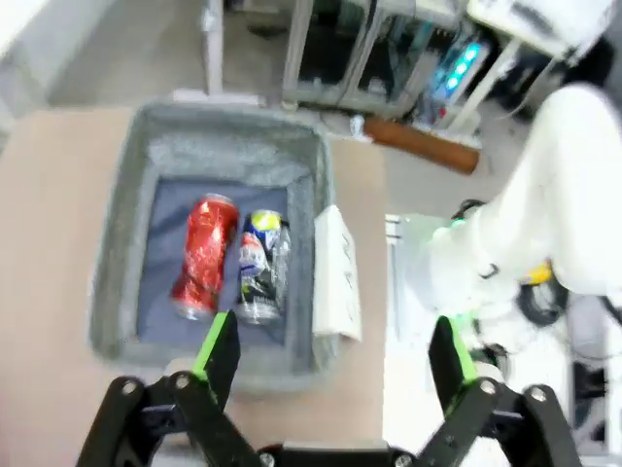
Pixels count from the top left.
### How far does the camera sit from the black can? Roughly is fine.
365 millimetres

